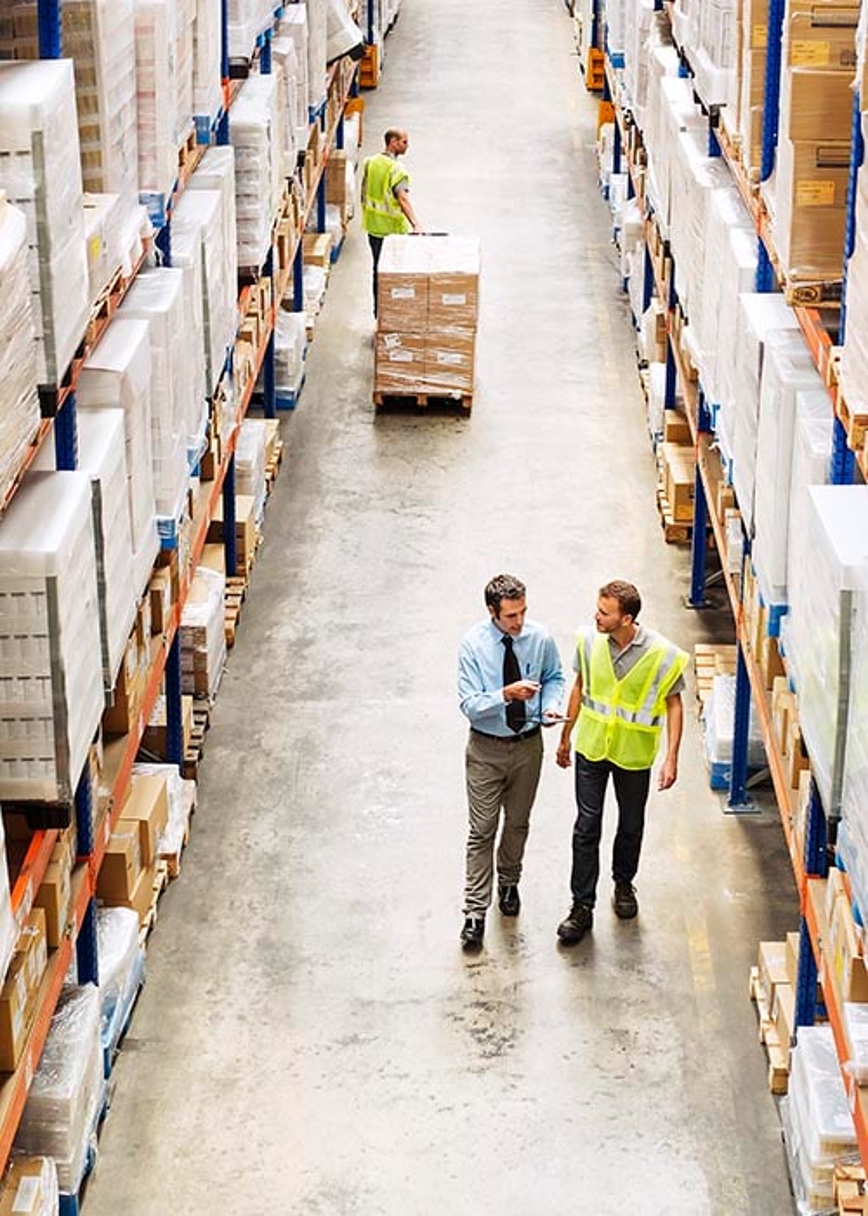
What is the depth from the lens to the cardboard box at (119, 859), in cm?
878.9
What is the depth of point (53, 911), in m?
7.17
